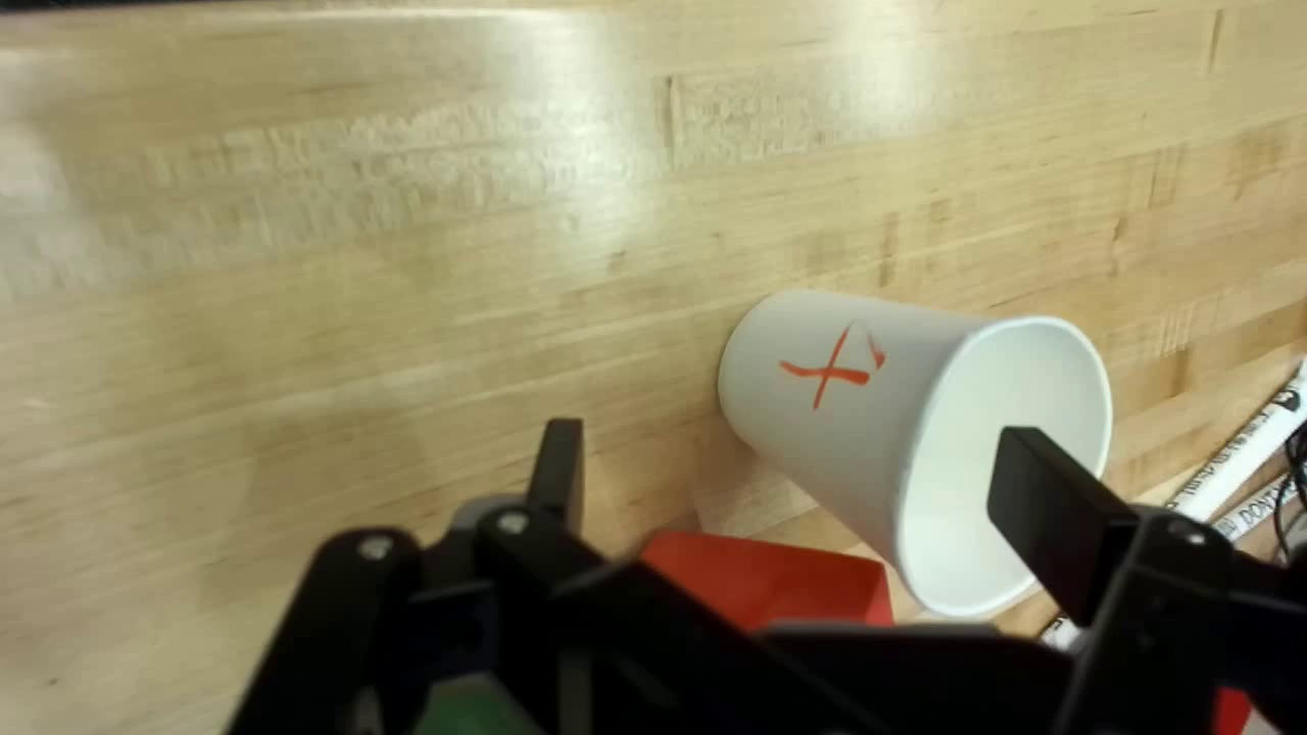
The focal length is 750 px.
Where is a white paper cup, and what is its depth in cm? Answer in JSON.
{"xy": [873, 389], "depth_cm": 17.9}
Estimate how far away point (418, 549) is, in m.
0.108
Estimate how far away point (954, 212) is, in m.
0.274
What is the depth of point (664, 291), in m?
0.225
